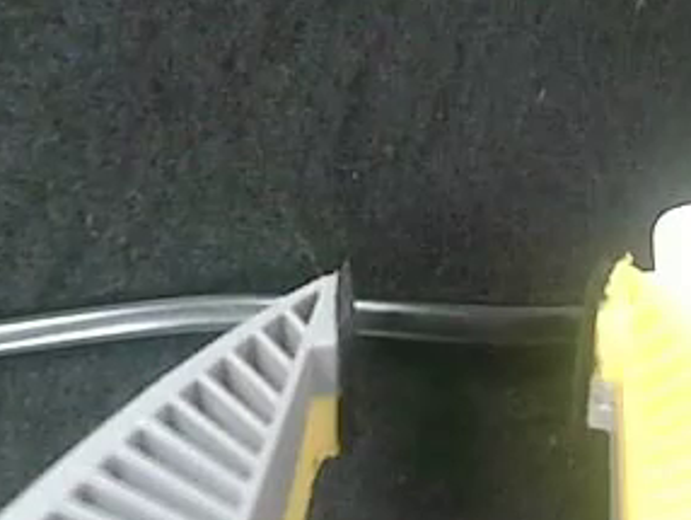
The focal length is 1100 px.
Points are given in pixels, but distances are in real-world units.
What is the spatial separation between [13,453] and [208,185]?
40 millimetres

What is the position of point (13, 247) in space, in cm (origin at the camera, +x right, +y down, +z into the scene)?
(-4.2, -0.2, 14.5)

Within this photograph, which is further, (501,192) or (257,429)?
(501,192)

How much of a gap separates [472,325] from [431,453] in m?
0.017

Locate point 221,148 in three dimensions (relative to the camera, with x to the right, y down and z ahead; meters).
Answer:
(-0.016, -0.014, 0.144)

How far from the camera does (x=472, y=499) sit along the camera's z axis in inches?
5.60

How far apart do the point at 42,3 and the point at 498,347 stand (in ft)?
0.244

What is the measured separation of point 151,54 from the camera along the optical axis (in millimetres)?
145

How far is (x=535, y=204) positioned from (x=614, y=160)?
1.2 centimetres

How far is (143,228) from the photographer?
0.144m

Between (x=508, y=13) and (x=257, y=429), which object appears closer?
(x=257, y=429)

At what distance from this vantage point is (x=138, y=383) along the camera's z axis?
0.472 ft

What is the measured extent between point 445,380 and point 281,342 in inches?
1.23

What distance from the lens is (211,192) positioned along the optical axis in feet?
0.472

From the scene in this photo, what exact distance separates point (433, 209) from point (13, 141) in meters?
0.054

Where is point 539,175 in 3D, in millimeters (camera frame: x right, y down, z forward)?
(25, -11, 143)

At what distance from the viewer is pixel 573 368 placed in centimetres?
14.2

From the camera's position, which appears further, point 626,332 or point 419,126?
point 419,126

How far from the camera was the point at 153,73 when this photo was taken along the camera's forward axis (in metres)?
0.145

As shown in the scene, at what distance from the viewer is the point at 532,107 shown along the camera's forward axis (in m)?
0.143

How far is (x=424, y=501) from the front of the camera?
0.142 m
